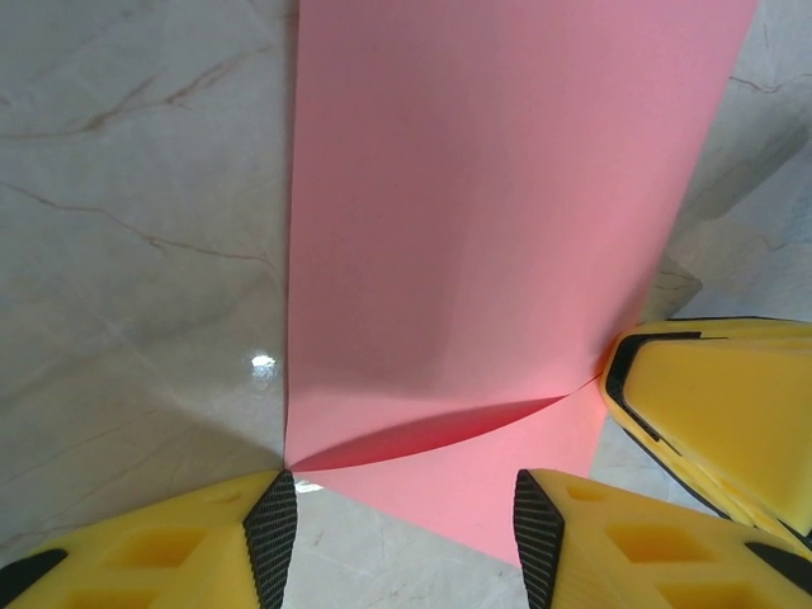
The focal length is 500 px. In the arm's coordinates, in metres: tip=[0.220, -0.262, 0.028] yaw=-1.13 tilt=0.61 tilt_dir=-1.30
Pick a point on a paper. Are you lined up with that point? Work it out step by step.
Paper: pixel (497, 151)
Where the gripper would land, going straight down: (367, 452)
Error right in the picture ≈ 0.028 m
Error up in the picture ≈ 0.057 m
Picture right, in the arm's axes = (cos(yaw), sin(yaw)) = (cos(-1.13), sin(-1.13)) = (0.427, -0.904)
Picture up, in the arm's axes = (-sin(yaw), cos(yaw)) = (0.904, 0.427)
Move = error right × picture right + error up × picture up = 0.028 × (0.427, -0.904) + 0.057 × (0.904, 0.427) = (0.063, -0.001) m
Goal = tip + move = (0.220, -0.262) + (0.063, -0.001) = (0.283, -0.263) m
Distance to move = √(0.063² + (-0.001)²) = 0.063 m
Lined up (within 0.02 m)? 0.063 ≥ 0.02, so no
